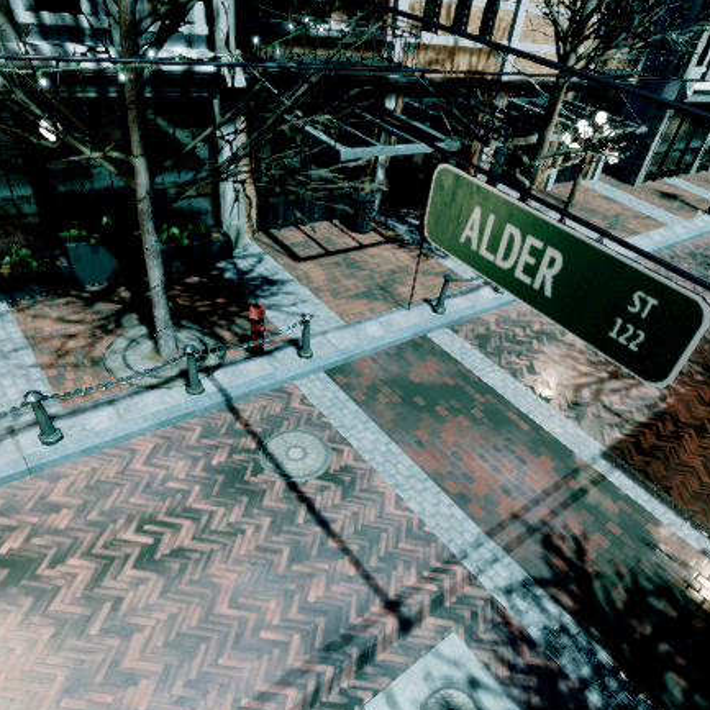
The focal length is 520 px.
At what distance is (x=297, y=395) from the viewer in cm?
888

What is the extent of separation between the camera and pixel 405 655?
5576 millimetres

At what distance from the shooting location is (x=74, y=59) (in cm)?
349

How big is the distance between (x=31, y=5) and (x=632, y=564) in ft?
38.7

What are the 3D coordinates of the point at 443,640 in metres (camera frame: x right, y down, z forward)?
(1.04, 3.33, 5.73)

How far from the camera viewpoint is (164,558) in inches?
249

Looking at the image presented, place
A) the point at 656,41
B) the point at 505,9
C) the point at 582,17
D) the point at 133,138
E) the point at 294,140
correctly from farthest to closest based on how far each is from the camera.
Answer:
1. the point at 656,41
2. the point at 505,9
3. the point at 294,140
4. the point at 582,17
5. the point at 133,138

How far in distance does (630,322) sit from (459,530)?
17.3ft

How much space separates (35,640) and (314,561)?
2.95 meters

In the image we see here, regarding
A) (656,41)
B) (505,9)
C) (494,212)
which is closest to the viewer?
(494,212)

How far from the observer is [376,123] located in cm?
1155

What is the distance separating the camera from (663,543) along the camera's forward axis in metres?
7.09

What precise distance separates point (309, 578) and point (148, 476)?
2.66 m

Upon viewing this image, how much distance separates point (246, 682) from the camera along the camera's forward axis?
5.25m

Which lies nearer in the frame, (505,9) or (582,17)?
(582,17)

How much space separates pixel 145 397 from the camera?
8287 mm

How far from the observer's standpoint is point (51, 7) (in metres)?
8.80

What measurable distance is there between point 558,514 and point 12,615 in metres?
6.84

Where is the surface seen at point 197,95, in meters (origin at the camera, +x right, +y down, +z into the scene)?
(-2.78, -4.63, 10.35)

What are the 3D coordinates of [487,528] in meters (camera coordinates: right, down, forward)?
(1.88, 2.47, 7.04)

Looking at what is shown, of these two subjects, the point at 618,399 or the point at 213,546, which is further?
the point at 618,399

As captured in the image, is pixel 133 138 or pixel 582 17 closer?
pixel 133 138

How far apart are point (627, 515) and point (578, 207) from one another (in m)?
13.3
